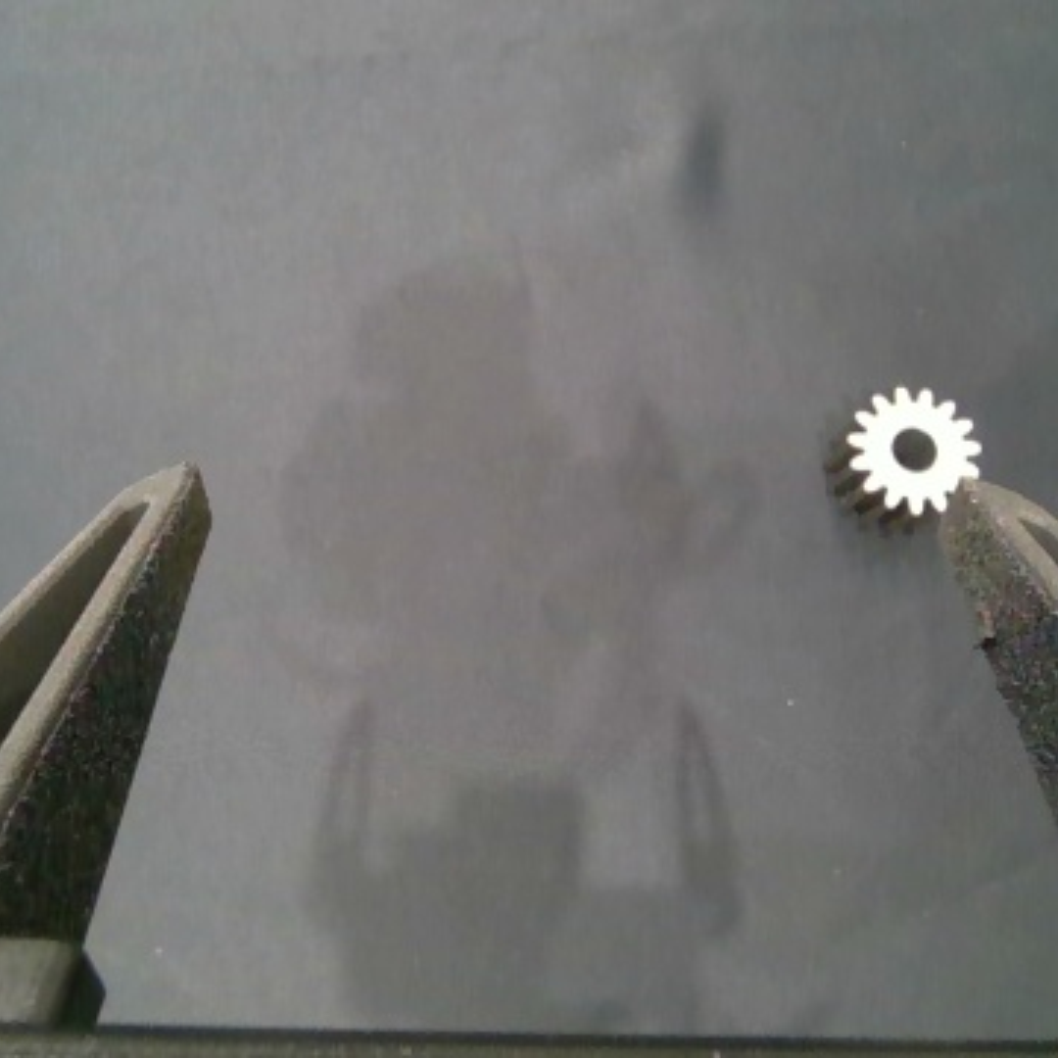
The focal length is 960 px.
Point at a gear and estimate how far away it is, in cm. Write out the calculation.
Location: (903, 456)
Edge pixels: (857, 510), (954, 404)
Size in pixels = √((954 − 857)² + (510 − 404)²) = 144 px
Actual size ≈ 4.6 cm
Depth = focal length × actual size / size in pixels = 960 × 4.6 / 144 = 30.7 cm
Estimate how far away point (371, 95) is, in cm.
36.1
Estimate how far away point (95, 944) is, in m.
0.293
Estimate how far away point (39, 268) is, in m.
0.344
